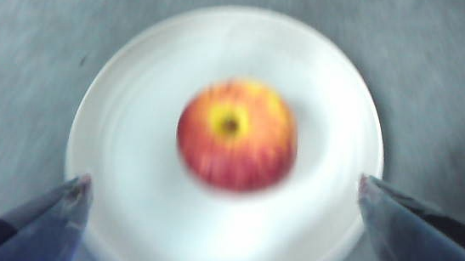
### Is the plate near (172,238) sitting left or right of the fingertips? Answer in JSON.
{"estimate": "left"}

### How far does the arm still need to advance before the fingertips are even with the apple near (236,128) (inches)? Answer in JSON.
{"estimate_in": 2.6}

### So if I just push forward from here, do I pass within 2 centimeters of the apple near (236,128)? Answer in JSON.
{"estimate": true}

